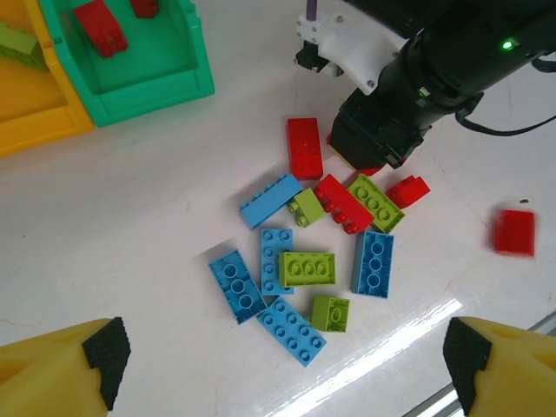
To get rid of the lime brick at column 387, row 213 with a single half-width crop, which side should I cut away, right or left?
right
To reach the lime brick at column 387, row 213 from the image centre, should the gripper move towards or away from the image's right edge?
towards
